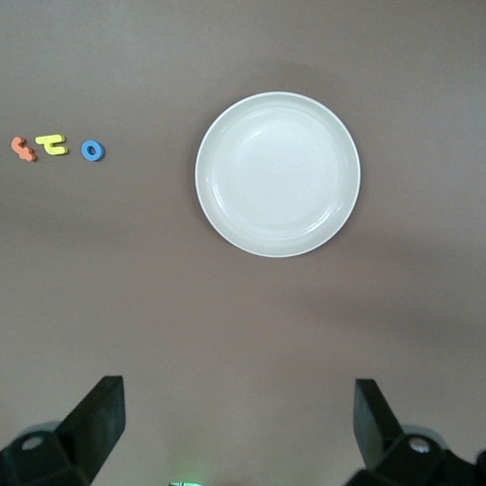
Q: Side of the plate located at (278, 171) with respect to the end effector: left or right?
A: Right, judging by the image.
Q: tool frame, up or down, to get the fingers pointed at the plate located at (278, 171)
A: Move up.
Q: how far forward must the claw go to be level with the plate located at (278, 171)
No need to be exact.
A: 34 cm in the pointing direction.
